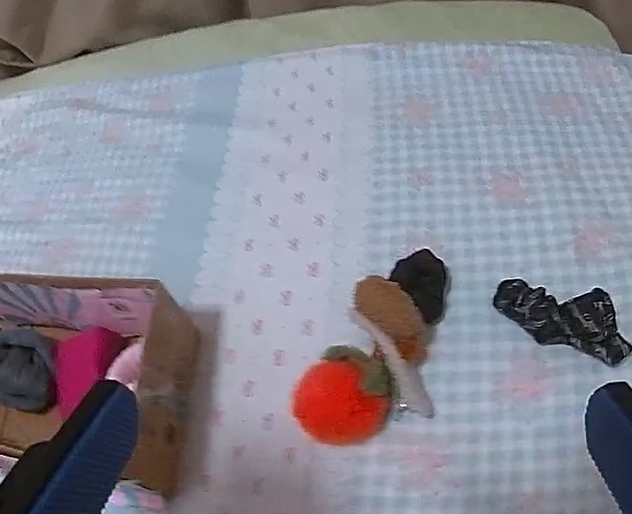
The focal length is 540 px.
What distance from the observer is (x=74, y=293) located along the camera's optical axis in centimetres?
48.0

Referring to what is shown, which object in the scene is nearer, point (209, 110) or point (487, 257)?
point (487, 257)

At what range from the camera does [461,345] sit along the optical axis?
45.7 cm

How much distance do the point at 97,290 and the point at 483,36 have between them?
61.4cm

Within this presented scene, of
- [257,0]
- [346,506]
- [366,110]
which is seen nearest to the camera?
[346,506]

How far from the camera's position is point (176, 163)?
2.171 ft

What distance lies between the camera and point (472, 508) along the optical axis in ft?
1.24

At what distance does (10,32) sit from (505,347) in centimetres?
98.9

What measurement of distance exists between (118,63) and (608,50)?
790 mm

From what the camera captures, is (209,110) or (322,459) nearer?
(322,459)

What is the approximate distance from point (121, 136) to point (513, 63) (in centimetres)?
55.3

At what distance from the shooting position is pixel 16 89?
888 millimetres

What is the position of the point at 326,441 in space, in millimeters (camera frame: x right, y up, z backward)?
(7, -151, -420)

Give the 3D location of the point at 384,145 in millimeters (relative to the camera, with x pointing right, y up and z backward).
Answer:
(79, 129, -605)

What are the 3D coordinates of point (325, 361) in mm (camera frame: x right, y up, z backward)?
(7, -85, -429)

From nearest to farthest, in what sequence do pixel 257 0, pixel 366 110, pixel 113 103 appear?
pixel 366 110, pixel 113 103, pixel 257 0

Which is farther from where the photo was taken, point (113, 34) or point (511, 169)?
point (113, 34)

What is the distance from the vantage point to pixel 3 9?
79.2cm

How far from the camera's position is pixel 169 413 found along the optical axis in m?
0.44

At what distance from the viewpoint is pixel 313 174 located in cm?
60.4

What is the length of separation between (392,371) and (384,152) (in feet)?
0.91

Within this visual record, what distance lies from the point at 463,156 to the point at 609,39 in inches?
14.32

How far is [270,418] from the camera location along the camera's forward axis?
0.46 meters
